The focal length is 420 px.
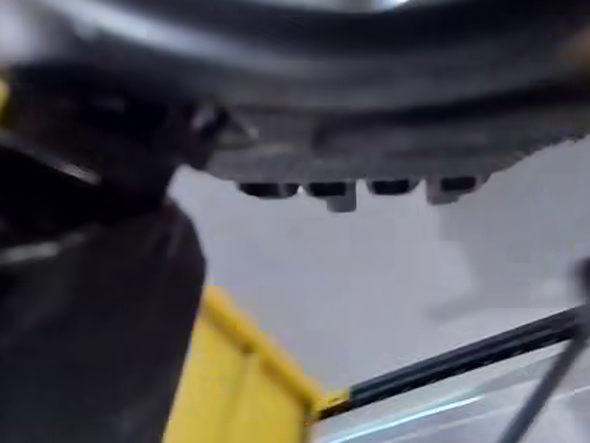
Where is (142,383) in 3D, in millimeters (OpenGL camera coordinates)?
(-23, -24, -63)

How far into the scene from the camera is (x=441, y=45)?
4.9 cm

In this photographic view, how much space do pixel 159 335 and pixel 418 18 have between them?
0.05 metres

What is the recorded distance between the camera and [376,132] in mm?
60

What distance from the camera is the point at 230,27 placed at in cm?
5.0

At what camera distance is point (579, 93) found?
0.175 ft

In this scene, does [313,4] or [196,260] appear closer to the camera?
[313,4]

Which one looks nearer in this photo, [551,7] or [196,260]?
[551,7]

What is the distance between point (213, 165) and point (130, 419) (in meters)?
0.04

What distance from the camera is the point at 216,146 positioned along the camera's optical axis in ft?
0.21

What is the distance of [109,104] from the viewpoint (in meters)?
0.06

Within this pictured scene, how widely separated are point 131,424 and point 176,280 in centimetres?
2.3

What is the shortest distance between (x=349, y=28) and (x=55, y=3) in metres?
0.03

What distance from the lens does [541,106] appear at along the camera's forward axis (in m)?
0.05

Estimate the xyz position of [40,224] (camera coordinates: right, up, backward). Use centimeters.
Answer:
(-2.7, 0.0, -4.7)

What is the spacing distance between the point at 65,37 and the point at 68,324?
0.03 meters

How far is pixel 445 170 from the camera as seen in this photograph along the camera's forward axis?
2.73 inches

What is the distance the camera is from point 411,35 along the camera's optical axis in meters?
0.05

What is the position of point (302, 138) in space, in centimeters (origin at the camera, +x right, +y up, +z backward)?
(0.1, 1.2, -6.3)

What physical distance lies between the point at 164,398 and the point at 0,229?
0.126 feet
